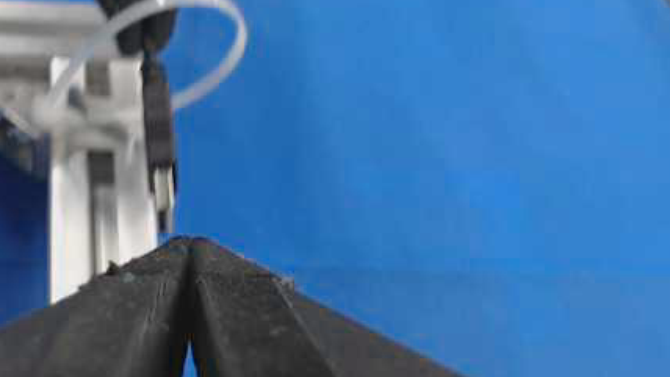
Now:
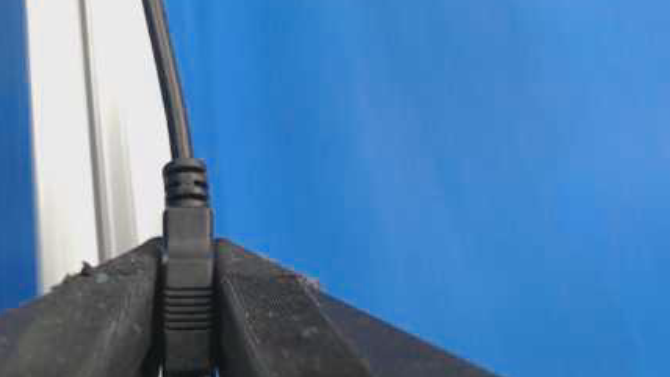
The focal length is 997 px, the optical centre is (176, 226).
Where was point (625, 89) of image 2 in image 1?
out of view
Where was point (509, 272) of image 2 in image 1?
out of view
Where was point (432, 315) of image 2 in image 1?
out of view
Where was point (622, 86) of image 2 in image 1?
out of view
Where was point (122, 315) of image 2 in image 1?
on the gripper
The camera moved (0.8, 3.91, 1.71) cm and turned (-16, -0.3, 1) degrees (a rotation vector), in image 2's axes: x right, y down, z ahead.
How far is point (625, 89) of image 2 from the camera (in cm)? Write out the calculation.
In image 1: out of view, so can't triangulate
Estimated depth ≈ 26.1 cm
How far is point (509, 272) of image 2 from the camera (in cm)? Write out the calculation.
In image 1: out of view, so can't triangulate
Estimated depth ≈ 23.3 cm
